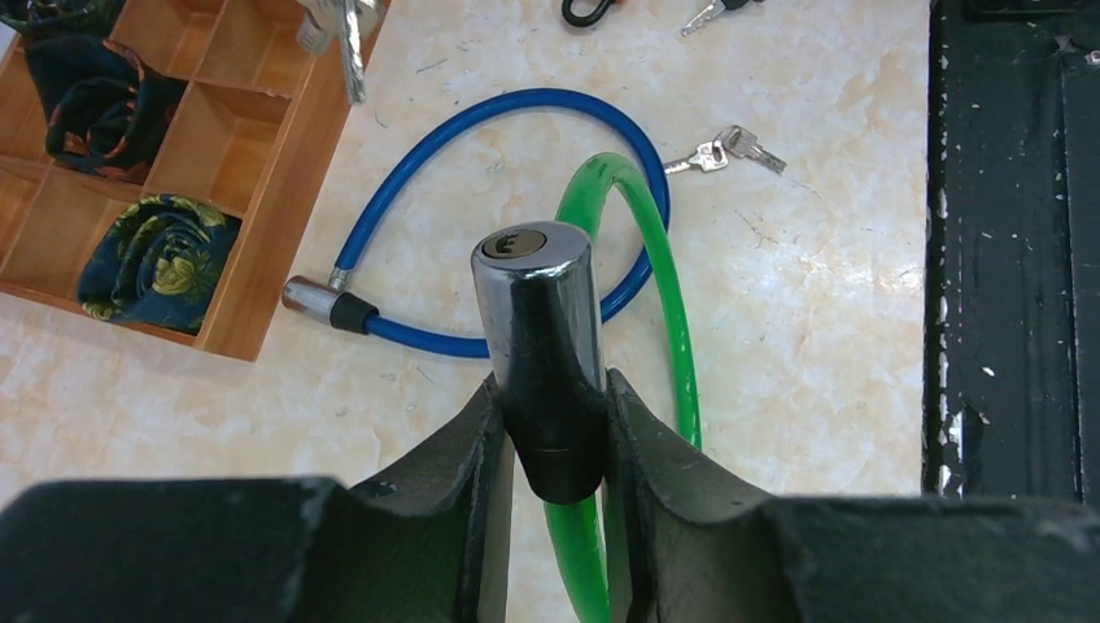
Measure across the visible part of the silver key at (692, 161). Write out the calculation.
Actual size ≈ 4.1 cm
Endpoints: (664, 171), (726, 151)
Size in the image = √((726 - 664)² + (171 - 151)²) = 65 px
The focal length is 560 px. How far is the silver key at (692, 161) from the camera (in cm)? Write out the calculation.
Depth = focal length · actual size / size in the image = 560 · 4.1 / 65 = 35.3 cm
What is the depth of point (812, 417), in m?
0.311
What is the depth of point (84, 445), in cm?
38.2
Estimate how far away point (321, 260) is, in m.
0.386
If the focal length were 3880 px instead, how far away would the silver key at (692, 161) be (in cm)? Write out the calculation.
Depth = focal length · actual size / size in the image = 3880 · 4.1 / 65 = 244.7 cm
